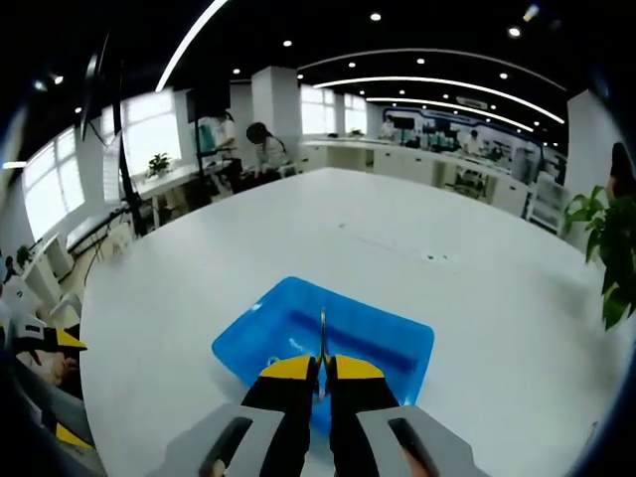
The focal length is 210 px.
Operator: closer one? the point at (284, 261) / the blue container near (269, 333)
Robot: Going with the blue container near (269, 333).
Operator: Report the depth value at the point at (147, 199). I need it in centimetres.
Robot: I'd estimate 144 centimetres.
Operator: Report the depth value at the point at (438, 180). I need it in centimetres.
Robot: Roughly 234 centimetres from the viewpoint.
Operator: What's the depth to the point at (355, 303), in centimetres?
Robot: The point at (355, 303) sits about 20 centimetres away.
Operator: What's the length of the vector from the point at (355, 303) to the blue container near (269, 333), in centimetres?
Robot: Roughly 10 centimetres in a straight line.
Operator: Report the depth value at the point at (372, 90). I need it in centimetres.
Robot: Roughly 463 centimetres from the viewpoint.
